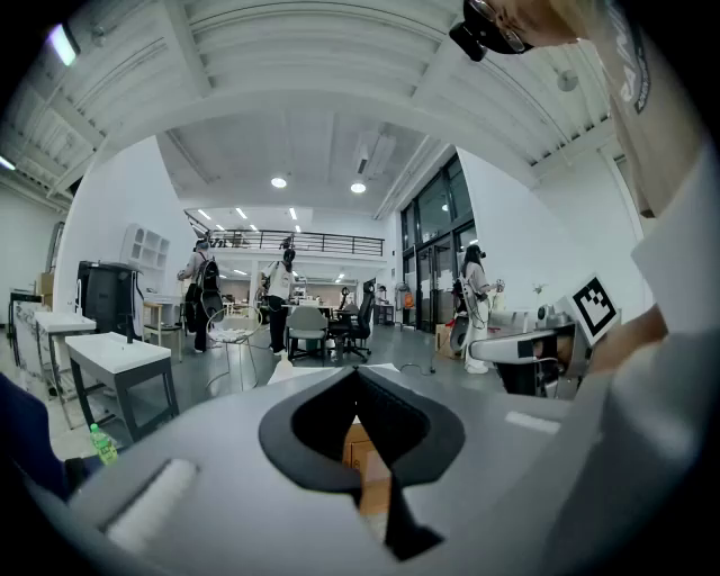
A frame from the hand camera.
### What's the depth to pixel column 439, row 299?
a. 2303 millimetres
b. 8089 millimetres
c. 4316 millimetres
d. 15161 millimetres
c. 4316 millimetres

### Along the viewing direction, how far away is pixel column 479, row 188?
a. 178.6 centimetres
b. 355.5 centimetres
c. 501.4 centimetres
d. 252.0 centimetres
d. 252.0 centimetres

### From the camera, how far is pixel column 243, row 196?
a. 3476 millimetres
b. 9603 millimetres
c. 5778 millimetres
c. 5778 millimetres

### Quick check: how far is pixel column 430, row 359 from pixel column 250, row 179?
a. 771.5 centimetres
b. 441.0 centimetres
a. 771.5 centimetres

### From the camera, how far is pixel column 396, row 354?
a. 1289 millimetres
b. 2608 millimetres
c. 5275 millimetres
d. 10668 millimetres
b. 2608 millimetres

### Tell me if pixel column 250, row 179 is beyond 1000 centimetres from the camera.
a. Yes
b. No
b. No

